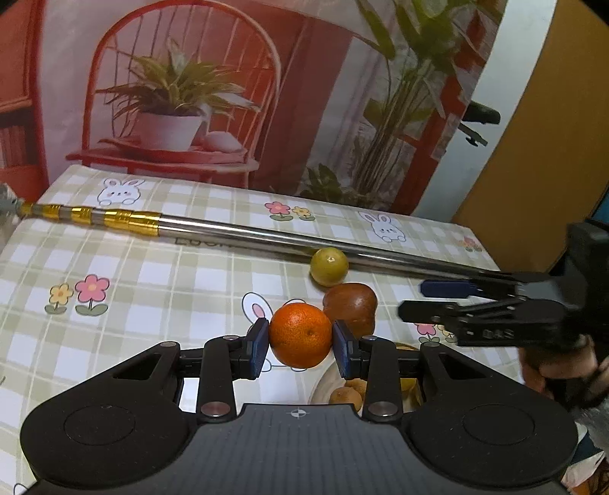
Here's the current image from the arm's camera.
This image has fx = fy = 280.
i need the depth for the spot at (x=238, y=324)
Tell me briefly.
Close to 28.2 centimetres.
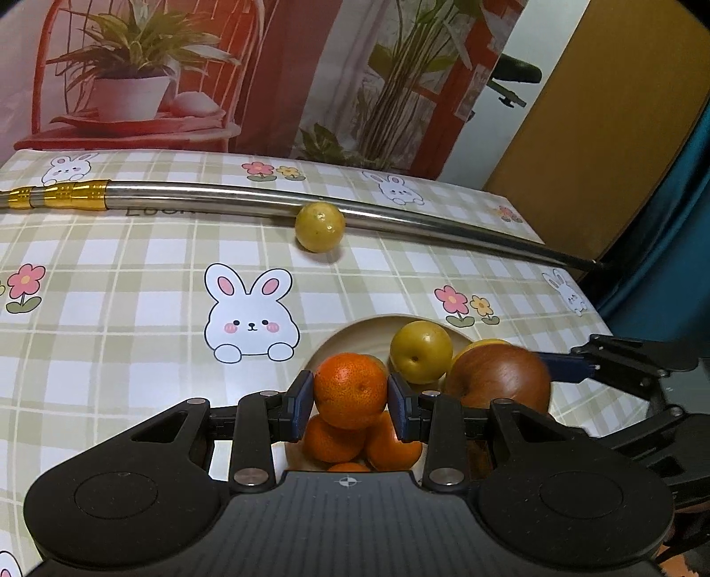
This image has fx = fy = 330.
i need the depth for the spot at (x=556, y=340)
Tell me briefly.
Close to 36.3 centimetres.
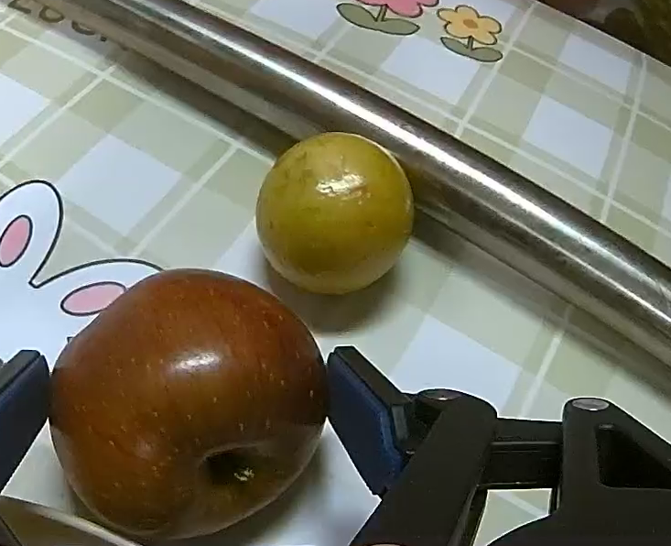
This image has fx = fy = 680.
i need the depth for the spot at (x=59, y=322)
Tell me briefly.
Close to 20.3 centimetres.
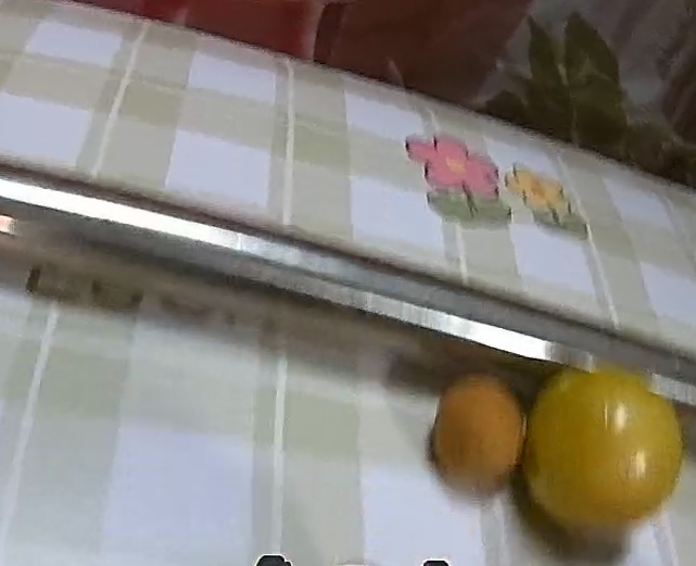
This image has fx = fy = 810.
i need the depth for the spot at (x=681, y=512)
Tell me briefly.
Close to 25.1 centimetres.
